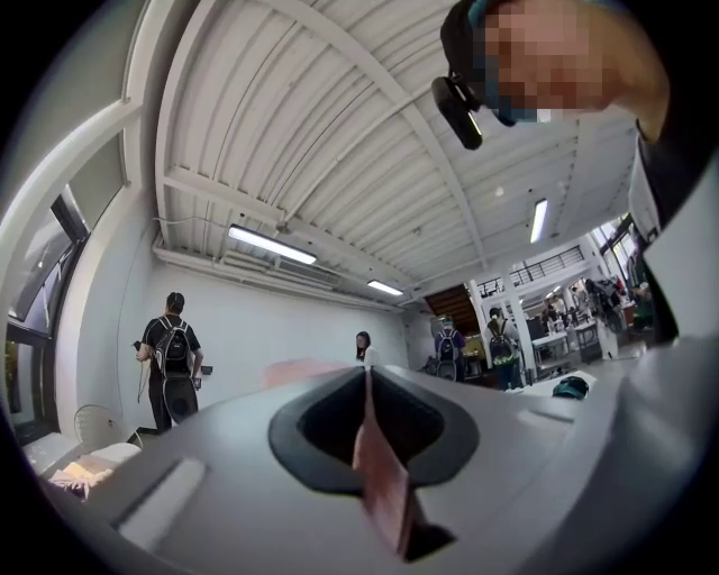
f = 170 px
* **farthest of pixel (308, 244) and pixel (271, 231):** pixel (308, 244)
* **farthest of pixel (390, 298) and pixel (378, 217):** pixel (390, 298)
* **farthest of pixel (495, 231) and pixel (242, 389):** pixel (495, 231)
